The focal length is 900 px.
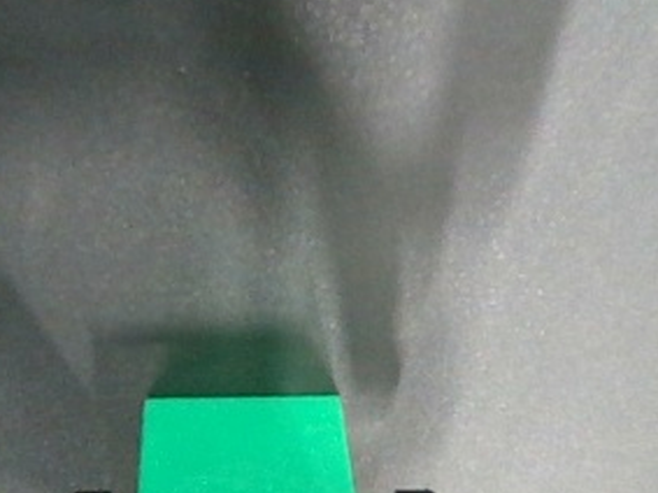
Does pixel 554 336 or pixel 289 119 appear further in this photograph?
pixel 554 336

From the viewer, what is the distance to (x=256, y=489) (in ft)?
0.45

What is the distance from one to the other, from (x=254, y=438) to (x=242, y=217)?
0.04m

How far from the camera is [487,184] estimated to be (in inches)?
5.34

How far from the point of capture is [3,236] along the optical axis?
13.2 cm

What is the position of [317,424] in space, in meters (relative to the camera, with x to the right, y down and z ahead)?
(-0.002, 0.031, 0.155)

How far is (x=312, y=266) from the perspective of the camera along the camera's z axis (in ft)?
0.47

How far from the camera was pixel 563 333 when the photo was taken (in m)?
0.16

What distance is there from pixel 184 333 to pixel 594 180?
0.229ft

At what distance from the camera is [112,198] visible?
13.0 cm

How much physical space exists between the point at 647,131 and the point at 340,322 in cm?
5.7

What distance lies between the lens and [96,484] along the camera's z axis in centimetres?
17.5

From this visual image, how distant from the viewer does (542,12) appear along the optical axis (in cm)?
11.7

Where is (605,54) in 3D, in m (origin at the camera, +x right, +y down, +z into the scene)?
(0.038, -0.026, 0.123)

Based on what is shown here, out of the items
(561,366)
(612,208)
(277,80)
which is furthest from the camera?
(561,366)

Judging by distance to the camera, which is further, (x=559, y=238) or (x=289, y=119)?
(x=559, y=238)

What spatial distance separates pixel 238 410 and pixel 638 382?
0.248 feet

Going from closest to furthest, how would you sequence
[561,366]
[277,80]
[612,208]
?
[277,80] < [612,208] < [561,366]

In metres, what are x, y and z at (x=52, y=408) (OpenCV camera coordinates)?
(-0.049, 0.029, 0.159)

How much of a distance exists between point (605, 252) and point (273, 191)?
5.6 cm

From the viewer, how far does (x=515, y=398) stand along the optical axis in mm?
170

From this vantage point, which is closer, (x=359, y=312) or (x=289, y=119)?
(x=289, y=119)
